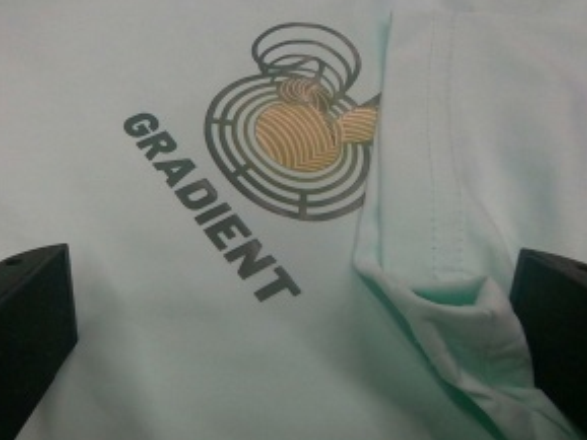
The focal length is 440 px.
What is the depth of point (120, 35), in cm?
13.8
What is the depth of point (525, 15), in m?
0.131
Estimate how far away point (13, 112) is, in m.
0.123
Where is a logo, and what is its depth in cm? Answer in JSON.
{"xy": [289, 130], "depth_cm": 12.0}
